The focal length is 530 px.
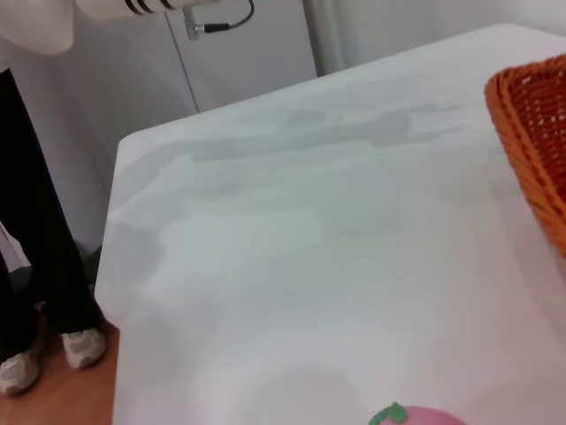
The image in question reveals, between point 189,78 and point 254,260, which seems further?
point 189,78

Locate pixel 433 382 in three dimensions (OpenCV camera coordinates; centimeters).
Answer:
(8.5, 9.8, 31.5)

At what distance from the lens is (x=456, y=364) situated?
0.322 m

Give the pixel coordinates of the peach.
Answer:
(416,414)

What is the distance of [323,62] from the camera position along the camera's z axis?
5.492 feet

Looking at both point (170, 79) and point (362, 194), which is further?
point (170, 79)

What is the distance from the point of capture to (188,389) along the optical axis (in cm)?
35.7

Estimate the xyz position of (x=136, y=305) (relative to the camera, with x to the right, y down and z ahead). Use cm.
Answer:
(-12.8, 7.6, 45.1)

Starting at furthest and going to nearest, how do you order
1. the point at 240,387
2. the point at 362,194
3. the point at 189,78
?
the point at 189,78
the point at 362,194
the point at 240,387

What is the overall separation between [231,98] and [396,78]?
1004mm

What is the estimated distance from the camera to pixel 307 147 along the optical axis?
0.641 meters

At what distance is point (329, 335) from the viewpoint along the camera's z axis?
36.8 cm

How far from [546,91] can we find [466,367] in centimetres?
21.7

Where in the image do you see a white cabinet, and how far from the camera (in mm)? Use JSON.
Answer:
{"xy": [240, 45], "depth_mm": 1587}

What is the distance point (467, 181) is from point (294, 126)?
0.279 m

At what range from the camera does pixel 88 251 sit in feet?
7.028

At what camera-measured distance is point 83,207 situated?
206.9 cm

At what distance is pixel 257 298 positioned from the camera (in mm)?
419

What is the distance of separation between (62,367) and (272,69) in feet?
3.828
